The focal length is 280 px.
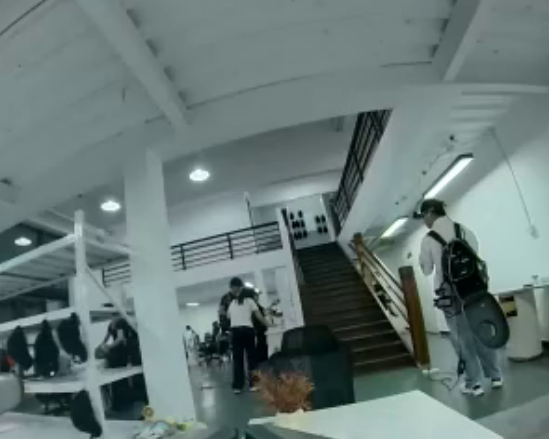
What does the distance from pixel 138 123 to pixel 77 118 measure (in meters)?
0.46

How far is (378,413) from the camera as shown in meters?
0.90

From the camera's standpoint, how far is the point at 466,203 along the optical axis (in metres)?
3.61

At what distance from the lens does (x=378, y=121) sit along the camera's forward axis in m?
3.56

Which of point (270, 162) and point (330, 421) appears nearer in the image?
point (330, 421)

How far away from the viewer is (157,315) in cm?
158.5

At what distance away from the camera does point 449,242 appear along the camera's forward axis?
1.97m

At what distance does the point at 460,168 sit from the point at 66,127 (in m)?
3.80

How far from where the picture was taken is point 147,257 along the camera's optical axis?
1715 millimetres

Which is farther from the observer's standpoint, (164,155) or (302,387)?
(164,155)

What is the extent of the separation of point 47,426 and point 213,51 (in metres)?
2.76

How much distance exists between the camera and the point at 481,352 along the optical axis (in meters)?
1.75

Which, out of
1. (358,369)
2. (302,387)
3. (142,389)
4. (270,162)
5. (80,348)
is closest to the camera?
(302,387)

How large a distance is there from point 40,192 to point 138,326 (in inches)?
64.47

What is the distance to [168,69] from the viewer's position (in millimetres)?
1701

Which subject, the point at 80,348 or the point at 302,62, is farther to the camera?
the point at 302,62

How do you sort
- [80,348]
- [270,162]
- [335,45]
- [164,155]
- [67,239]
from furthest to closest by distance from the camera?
[270,162]
[164,155]
[335,45]
[67,239]
[80,348]

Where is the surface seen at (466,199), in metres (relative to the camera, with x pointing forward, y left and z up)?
(3.609, -2.641, 0.366)

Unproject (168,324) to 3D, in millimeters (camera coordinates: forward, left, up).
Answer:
(1637, 685, -661)

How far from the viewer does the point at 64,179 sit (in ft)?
6.74

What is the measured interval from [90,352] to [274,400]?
967 mm

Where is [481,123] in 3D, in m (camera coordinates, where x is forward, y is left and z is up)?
(2.809, -2.258, 1.142)

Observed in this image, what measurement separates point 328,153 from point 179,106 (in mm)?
5240
